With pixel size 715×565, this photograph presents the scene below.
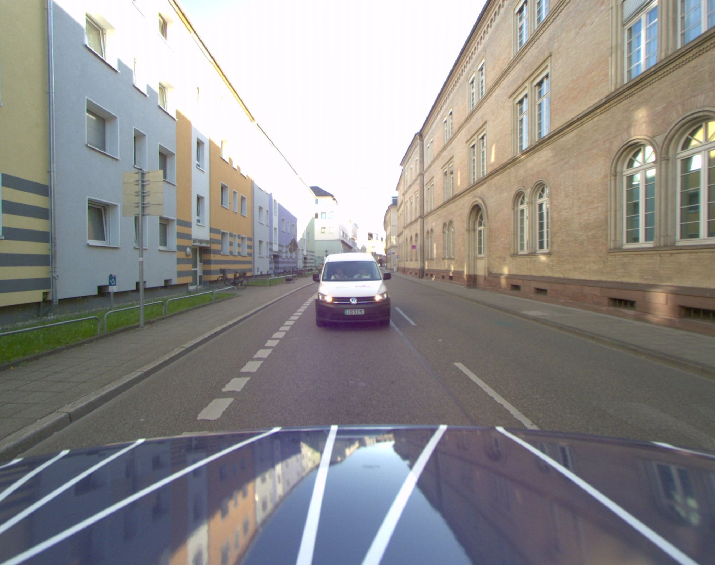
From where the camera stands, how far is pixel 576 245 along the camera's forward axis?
10.6 metres

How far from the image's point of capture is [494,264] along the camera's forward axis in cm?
1640

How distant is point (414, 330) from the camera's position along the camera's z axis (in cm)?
799

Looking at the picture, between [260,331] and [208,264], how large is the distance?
33.8 ft

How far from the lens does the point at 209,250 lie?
16306mm

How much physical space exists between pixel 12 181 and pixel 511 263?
54.0 feet

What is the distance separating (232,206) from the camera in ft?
63.0

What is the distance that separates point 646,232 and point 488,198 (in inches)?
356

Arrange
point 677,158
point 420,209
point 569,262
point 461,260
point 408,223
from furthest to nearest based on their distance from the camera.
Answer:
point 408,223, point 420,209, point 461,260, point 569,262, point 677,158

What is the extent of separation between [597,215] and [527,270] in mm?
4017

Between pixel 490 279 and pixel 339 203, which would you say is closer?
pixel 490 279

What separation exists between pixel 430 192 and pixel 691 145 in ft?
72.8

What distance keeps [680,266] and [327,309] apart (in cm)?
762

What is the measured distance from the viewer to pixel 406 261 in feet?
130

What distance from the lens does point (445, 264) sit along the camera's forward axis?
24.6 meters

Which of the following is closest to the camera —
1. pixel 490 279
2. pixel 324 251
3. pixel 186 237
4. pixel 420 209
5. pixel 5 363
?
pixel 5 363

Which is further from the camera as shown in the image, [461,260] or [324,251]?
[324,251]

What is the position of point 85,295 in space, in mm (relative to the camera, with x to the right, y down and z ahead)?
(-7553, 370, 8423)

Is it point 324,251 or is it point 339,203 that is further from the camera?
point 339,203

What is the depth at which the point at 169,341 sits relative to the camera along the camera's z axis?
6.40 metres

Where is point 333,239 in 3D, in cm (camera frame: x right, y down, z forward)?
(-515, -889, 6555)

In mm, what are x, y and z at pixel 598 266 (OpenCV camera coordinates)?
(6804, -486, 9670)

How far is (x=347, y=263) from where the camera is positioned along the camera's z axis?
28.4 feet
